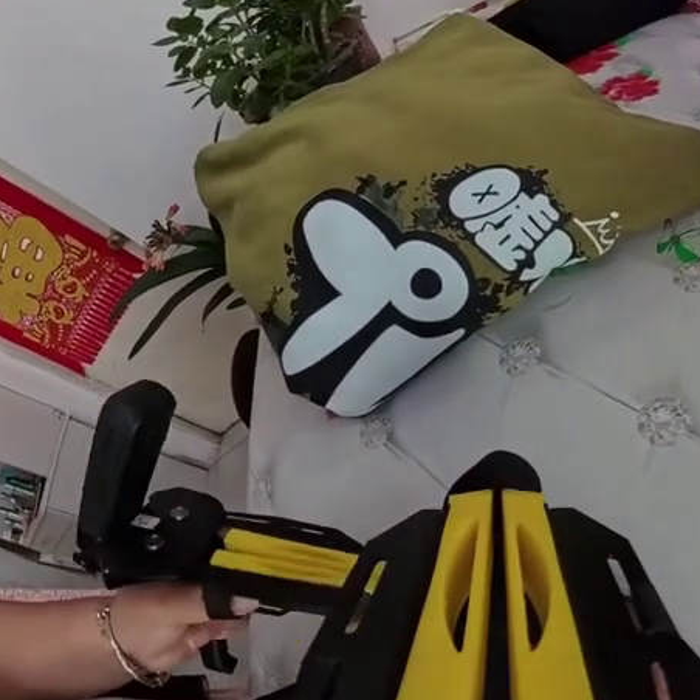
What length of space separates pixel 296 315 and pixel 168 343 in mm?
1619

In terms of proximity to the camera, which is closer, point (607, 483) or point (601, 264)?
point (607, 483)

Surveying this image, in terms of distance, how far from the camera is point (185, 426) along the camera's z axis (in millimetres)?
2133

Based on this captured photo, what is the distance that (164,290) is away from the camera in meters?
1.59

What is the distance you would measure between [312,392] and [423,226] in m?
0.14

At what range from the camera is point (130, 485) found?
216 mm

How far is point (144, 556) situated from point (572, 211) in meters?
0.31

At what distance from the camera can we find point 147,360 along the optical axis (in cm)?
181.5

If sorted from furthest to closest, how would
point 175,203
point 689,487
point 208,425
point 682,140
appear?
1. point 208,425
2. point 175,203
3. point 682,140
4. point 689,487

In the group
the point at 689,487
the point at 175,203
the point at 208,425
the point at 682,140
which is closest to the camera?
the point at 689,487

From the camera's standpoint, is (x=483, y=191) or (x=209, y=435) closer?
(x=483, y=191)

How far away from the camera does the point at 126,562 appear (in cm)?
20.3

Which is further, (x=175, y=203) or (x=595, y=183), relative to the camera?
(x=175, y=203)

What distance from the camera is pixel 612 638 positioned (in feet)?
0.17

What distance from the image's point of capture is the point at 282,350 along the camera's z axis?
1.055 feet

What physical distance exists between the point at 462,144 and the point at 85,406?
6.501 feet

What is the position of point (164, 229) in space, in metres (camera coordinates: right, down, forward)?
(-0.457, -0.313, 1.075)

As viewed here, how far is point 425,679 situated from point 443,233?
0.25 m

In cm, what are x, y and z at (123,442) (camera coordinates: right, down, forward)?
(-11.4, 3.7, 20.6)

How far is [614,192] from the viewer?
243 millimetres

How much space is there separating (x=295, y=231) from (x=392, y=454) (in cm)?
17.8

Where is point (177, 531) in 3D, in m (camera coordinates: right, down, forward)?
(-0.099, 0.090, 0.222)

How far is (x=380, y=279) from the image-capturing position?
0.29 m
